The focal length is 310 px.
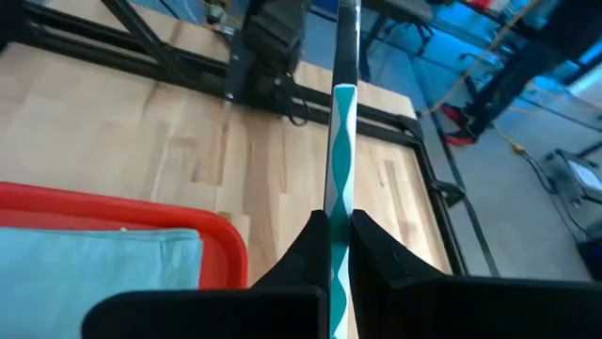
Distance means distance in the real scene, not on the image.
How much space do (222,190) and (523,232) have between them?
2.48 m

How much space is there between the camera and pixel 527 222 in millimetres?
2292

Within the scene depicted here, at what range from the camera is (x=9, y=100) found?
38.4 cm

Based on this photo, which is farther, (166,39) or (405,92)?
(405,92)

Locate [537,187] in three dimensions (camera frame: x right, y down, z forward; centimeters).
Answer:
(201.8, 16.0, 264.9)

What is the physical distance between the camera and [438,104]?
275.9 centimetres

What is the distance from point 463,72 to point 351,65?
380.4 cm

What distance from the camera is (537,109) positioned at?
3.63m

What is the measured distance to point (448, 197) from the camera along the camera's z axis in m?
0.62

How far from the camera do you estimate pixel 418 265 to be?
0.07 metres

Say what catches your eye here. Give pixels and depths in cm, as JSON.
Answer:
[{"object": "metal fork", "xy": [340, 179], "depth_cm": 10.0}]

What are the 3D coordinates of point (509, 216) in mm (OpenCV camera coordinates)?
(1498, 345, 2245)

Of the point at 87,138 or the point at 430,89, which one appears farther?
the point at 430,89

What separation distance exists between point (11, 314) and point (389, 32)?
11.231 ft

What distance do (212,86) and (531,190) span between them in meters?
2.95

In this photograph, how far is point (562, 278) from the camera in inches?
81.98

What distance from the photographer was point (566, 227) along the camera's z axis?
8.133ft

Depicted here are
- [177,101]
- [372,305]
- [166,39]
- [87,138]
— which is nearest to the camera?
[372,305]
